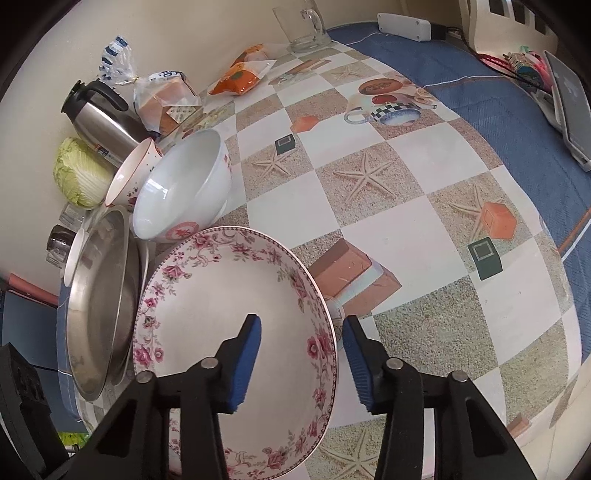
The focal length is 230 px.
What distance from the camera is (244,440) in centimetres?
11.5

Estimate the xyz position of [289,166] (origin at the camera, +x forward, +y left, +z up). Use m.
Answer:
(0.189, 0.009, 0.083)

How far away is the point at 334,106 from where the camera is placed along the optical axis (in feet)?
0.645

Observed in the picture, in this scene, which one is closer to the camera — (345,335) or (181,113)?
(345,335)

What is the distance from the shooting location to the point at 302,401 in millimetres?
113

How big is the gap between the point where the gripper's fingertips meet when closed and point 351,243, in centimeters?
5.9

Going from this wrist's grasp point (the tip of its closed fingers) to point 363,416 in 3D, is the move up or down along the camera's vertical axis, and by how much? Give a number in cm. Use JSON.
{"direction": "down", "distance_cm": 5.4}

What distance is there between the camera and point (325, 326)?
105 mm

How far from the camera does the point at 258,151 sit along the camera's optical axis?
21.2 centimetres

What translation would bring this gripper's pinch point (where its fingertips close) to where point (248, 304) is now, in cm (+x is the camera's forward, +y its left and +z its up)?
(2.1, 3.6, 0.6)

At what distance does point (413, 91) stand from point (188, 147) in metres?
0.243

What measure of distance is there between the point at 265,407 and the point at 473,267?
0.514 feet

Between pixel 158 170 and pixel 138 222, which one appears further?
pixel 158 170

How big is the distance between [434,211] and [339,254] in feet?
0.235

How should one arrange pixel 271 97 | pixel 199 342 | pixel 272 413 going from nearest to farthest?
pixel 272 413 < pixel 199 342 < pixel 271 97

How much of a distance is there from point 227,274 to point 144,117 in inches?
15.17

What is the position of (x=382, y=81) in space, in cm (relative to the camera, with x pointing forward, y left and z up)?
(18.9, -9.6, 20.7)

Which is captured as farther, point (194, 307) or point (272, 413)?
point (194, 307)

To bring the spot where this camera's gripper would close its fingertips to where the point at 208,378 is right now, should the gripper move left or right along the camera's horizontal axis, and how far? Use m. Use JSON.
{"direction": "left", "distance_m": 0.033}

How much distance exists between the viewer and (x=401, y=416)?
49 millimetres

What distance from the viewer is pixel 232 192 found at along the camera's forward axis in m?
0.204

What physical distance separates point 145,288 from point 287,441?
16.5 cm

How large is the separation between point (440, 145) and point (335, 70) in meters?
0.199

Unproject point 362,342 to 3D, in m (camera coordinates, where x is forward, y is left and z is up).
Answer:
(0.088, -0.026, -0.034)

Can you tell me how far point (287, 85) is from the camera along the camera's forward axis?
0.249 metres

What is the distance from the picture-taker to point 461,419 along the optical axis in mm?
42

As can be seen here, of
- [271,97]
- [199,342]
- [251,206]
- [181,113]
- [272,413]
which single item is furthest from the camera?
[181,113]
